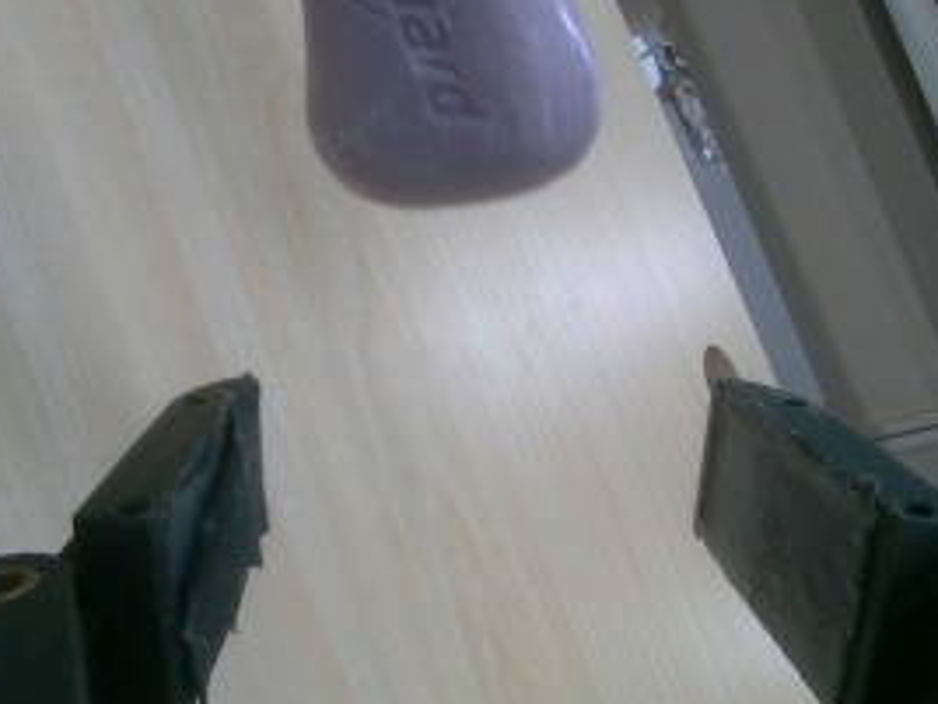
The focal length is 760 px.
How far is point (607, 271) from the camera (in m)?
0.397
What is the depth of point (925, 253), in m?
0.913
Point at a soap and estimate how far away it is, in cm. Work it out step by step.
Location: (449, 75)
Edges: (306, 82), (596, 82)
Size in pixels = 596 - 306 = 290 px
True size ≈ 4.7 cm
Distance = focal length × true size / size in pixels = 760 × 4.7 / 290 = 12.3 cm
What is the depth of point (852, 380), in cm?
98.2
